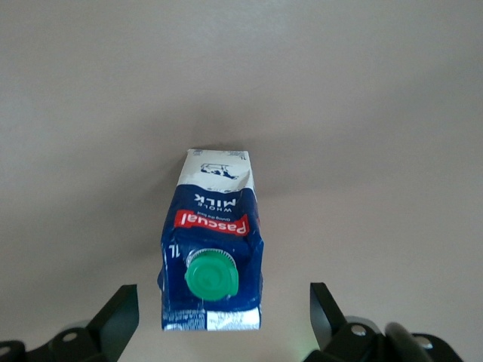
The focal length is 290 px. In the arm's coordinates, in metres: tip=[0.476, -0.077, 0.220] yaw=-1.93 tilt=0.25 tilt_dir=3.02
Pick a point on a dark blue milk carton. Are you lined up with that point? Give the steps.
Dark blue milk carton: pixel (210, 280)
Spot straight below the gripper: (223, 258)
Gap right in the picture ≈ -0.009 m
Gap up in the picture ≈ -0.013 m
Picture right, in the arm's axes = (cos(yaw), sin(yaw)) = (cos(-1.93), sin(-1.93)) = (-0.352, -0.936)
Picture up, in the arm's axes = (-sin(yaw), cos(yaw)) = (0.936, -0.352)
Move = gap right × picture right + gap up × picture up = -0.009 × (-0.352, -0.936) + (-0.013) × (0.936, -0.352) = (-0.009, 0.013) m
New position = tip + move = (0.476, -0.077) + (-0.009, 0.013) = (0.467, -0.064) m
Distance to move = √((-0.009)² + 0.013²) = 0.016 m
Lined up (within 0.02 m)? 0.016 < 0.02, so yes
